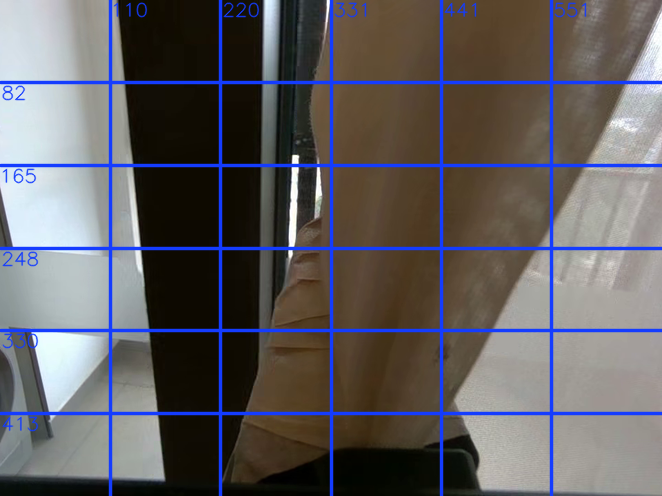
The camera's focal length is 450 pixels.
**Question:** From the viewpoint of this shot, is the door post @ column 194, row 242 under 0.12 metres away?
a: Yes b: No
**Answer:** b

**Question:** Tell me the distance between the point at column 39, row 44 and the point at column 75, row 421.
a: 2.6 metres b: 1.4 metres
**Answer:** b

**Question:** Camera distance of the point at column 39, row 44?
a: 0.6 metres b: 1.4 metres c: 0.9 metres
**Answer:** b

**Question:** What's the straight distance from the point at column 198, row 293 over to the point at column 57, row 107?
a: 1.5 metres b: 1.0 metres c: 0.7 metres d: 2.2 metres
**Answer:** a

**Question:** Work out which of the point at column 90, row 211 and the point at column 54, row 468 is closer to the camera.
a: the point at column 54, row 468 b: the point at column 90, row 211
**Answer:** a

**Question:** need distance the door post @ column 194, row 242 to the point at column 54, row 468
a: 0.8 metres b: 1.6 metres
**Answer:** b

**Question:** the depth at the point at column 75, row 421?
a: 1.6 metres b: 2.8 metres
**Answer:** a

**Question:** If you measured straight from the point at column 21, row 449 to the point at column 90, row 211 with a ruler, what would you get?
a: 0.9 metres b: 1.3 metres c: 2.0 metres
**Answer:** a

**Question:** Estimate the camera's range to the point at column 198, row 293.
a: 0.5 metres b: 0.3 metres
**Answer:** b

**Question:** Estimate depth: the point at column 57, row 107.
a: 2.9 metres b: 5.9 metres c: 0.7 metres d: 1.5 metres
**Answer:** d

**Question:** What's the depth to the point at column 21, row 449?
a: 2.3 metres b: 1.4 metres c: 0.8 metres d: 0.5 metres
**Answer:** b

